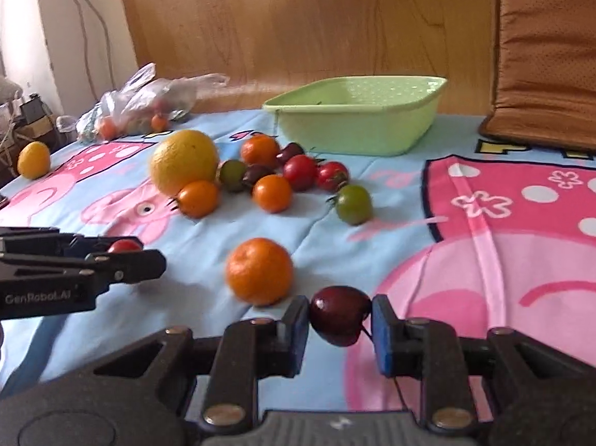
Tell me if the dark red cherry is wider than 41 mm. Reply YES or NO.
Answer:
NO.
ok so the dark red cherry and the yellow fruit, which one is further away from the camera in this shot
Answer:
The yellow fruit.
